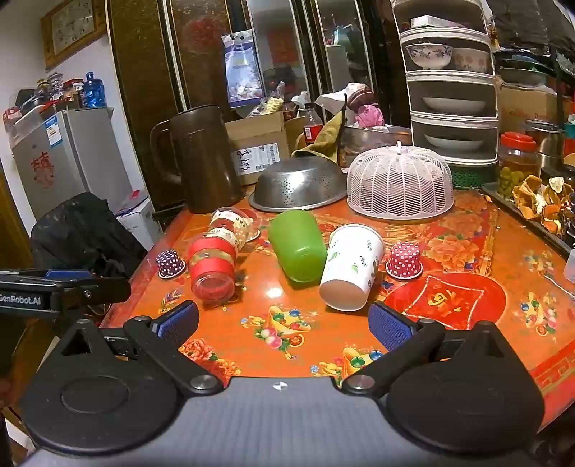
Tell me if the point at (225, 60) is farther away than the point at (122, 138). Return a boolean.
False
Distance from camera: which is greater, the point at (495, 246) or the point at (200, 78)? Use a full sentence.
Between the point at (495, 246) and the point at (200, 78), the more distant from the lens is the point at (200, 78).
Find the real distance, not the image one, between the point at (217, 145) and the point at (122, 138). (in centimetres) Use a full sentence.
The 3D distance between the point at (217, 145) and the point at (122, 138) comes to 142.8 cm.
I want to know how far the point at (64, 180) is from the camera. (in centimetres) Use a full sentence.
In this image, the depth of the point at (64, 180) is roughly 104.2 cm.
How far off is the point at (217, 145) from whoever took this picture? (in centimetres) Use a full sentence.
Seen from the camera, the point at (217, 145) lies at a depth of 60.5 cm.
